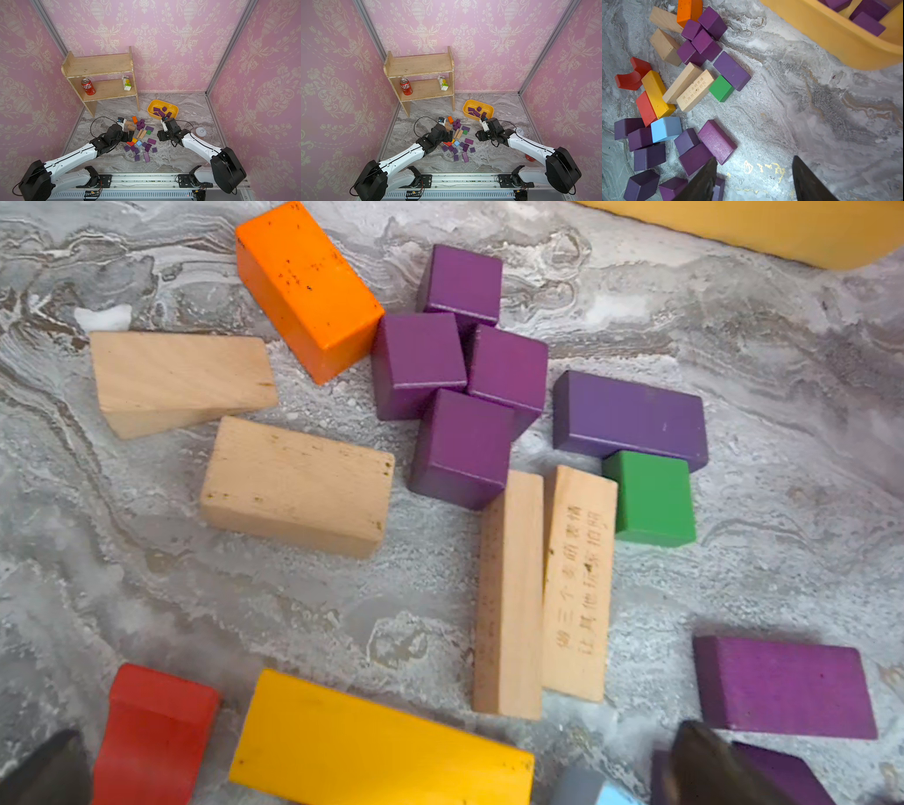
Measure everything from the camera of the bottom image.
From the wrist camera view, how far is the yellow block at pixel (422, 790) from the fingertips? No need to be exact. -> 10 centimetres
